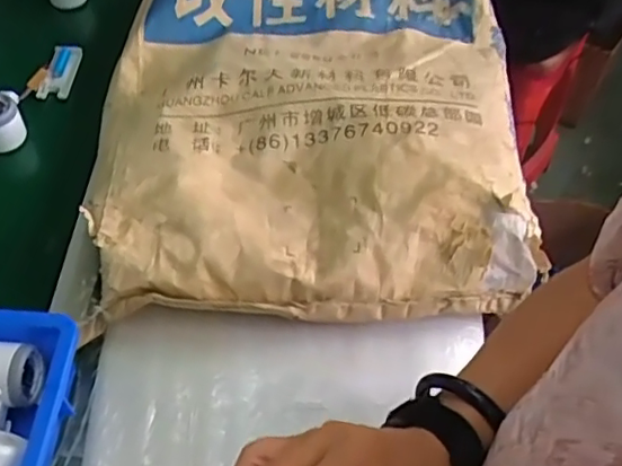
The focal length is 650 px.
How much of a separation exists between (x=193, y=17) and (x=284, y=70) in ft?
0.564

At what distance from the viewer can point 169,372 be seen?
605 millimetres

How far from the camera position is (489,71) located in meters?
0.797

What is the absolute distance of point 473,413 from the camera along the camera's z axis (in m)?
0.372

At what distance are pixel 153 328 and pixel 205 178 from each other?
0.158 metres

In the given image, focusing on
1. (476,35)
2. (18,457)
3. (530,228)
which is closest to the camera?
(18,457)

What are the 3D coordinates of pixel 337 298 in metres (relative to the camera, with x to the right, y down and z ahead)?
(0.025, 0.063, 0.623)

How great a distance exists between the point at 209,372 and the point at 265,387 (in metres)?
0.056

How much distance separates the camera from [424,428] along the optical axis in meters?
0.367

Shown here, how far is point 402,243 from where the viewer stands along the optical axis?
24.53 inches

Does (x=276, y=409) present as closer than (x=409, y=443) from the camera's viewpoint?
No

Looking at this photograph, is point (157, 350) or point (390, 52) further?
point (390, 52)

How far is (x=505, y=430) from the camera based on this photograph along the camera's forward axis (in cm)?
33.3

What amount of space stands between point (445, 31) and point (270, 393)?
519mm

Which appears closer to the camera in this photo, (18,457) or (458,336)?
(18,457)

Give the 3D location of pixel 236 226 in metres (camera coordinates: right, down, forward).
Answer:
(-0.073, -0.006, 0.626)

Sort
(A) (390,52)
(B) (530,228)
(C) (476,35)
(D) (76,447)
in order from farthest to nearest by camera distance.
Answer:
(C) (476,35), (A) (390,52), (B) (530,228), (D) (76,447)

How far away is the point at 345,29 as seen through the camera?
82.8 cm

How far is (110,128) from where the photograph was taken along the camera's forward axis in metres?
0.747

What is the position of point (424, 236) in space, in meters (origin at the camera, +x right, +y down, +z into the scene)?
(0.106, 0.004, 0.627)

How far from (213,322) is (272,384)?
3.34 inches

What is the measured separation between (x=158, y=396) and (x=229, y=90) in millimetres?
340

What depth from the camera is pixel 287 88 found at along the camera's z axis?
713 mm
